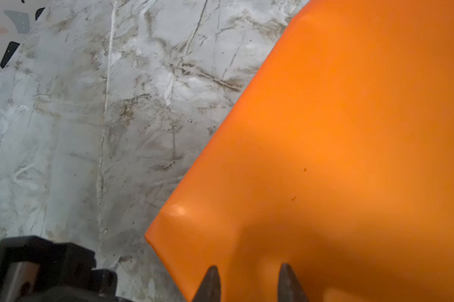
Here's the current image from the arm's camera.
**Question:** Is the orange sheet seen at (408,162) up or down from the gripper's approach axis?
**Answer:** up

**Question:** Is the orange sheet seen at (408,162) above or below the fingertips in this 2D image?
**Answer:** above

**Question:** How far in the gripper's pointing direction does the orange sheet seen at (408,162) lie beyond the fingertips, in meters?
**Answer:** ~0.009 meters

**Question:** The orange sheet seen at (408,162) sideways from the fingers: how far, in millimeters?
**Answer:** 51 millimeters to the right

